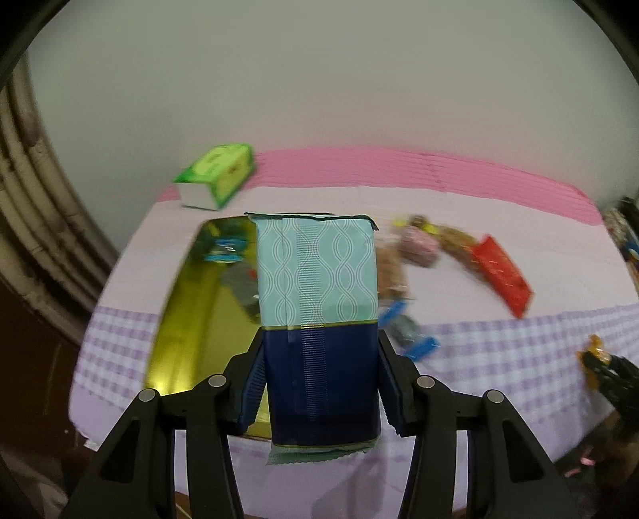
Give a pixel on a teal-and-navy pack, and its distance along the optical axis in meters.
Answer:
[318,311], 0.099 meters

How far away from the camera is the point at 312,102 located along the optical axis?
1.323ft

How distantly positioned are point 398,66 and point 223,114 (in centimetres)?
36.6

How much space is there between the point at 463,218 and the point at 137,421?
1.421ft

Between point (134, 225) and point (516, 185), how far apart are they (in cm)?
114.2

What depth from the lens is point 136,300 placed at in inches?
11.15

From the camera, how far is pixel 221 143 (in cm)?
47.3

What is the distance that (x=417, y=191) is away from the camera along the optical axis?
15.26 inches

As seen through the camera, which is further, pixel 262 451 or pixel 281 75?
pixel 281 75

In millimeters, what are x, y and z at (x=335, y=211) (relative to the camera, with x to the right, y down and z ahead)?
(23, -88, 362)

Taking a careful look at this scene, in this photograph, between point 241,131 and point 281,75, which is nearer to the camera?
point 281,75

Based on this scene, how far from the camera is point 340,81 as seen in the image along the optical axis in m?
0.365

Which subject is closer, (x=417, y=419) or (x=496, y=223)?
(x=417, y=419)

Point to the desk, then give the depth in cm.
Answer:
[499, 359], 21.0 cm

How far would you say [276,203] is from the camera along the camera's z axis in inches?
15.10

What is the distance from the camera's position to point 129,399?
199mm

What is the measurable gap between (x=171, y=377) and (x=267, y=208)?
0.282m

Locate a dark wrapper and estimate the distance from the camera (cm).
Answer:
(240, 284), 26.0 cm

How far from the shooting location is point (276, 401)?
0.094 m

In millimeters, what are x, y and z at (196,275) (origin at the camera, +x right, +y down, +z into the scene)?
(-152, 6, 275)
